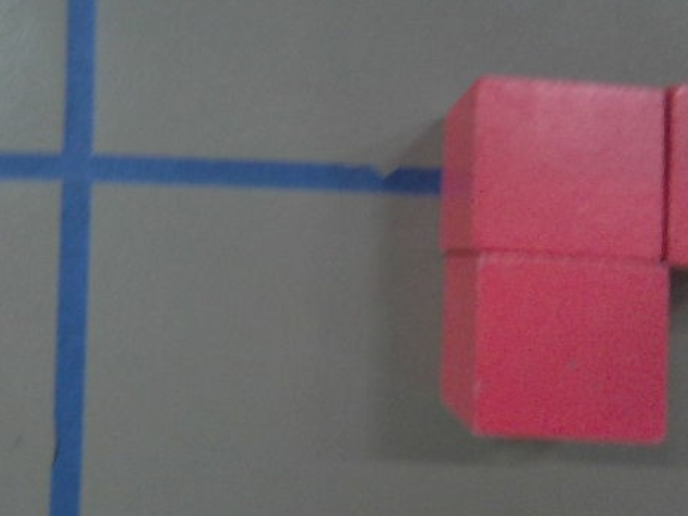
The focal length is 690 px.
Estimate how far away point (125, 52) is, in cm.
23.5
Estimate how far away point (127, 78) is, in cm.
23.5
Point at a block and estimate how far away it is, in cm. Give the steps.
Pixel: (553, 164)
Edges: (551, 252), (557, 80)
Apparent size = √((557 - 551)² + (252 - 80)²) = 172 px
Real size ≈ 4.6 cm
Distance from the camera = focal length · real size / apparent size = 690 · 4.6 / 172 = 18.5 cm
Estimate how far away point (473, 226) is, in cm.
18.3
